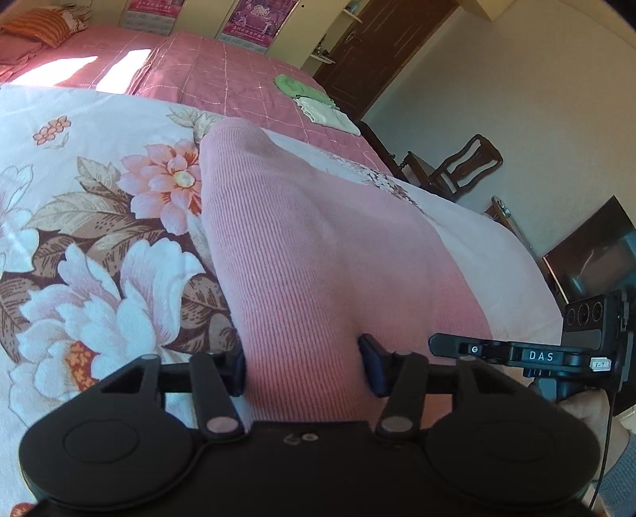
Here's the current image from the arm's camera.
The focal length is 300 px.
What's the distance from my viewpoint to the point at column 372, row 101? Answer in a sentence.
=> The point at column 372, row 101 sits about 287.4 centimeters away.
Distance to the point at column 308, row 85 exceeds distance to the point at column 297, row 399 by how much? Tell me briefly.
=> Looks like 127.6 centimeters.
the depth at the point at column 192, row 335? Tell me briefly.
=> 13.8 centimeters from the camera.
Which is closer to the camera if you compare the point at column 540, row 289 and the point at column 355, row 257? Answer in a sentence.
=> It looks like the point at column 355, row 257 is nearer.
